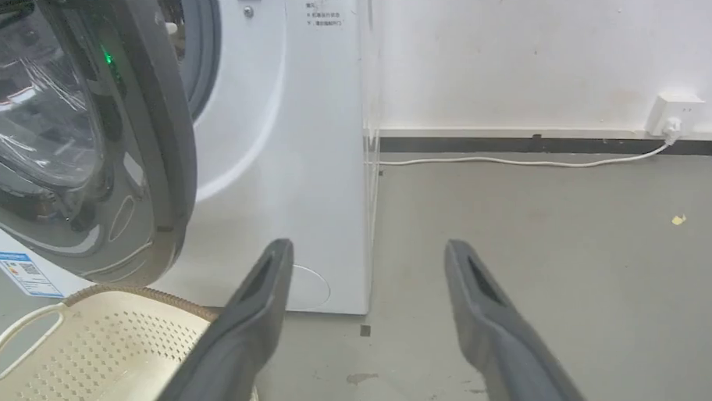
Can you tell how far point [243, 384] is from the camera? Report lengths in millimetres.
72 millimeters
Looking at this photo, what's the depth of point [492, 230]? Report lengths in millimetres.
778 millimeters
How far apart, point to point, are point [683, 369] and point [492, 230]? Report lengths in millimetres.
374 millimeters
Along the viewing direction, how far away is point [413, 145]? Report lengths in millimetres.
1007 millimeters
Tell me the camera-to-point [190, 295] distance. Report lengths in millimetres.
604 millimeters
